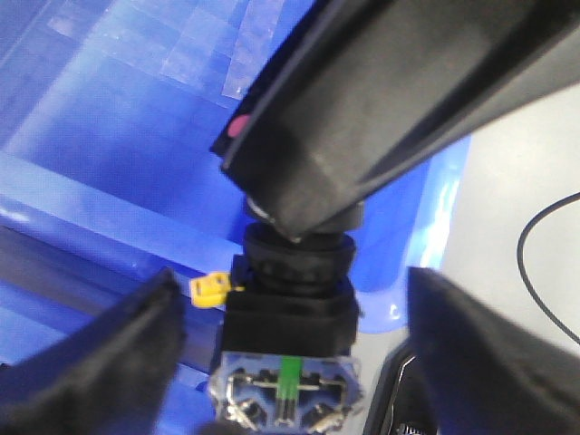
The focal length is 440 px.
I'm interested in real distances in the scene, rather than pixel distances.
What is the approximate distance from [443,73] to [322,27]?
0.88 inches

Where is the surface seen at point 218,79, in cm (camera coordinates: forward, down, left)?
(38.2, -10.1, 6.2)

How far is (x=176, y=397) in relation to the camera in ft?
0.508

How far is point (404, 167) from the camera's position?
79mm

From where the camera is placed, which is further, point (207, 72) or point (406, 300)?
point (207, 72)

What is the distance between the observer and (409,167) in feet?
0.260

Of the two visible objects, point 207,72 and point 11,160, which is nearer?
point 11,160

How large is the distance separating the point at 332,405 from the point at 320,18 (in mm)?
89

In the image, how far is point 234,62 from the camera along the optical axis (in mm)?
390

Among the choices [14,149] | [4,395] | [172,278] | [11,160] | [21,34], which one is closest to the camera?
[4,395]

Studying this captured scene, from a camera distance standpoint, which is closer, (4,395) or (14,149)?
(4,395)

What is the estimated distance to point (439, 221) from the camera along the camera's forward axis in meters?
0.191

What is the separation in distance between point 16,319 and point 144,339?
0.092 metres

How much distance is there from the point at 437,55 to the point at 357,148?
0.020 metres

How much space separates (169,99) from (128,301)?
0.296 m

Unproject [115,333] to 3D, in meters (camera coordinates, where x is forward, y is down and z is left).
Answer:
(0.084, 0.026, 0.033)

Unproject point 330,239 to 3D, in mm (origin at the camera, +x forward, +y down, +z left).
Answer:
(101, 10, -9)

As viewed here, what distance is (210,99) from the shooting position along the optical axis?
0.375 meters

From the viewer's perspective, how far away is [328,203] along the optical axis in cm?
8.0

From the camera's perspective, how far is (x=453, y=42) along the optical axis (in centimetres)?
7.6

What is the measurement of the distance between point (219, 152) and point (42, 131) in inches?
11.41

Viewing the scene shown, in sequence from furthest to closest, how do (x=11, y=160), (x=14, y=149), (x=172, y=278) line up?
(x=14, y=149)
(x=11, y=160)
(x=172, y=278)

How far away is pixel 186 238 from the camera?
6.72 inches
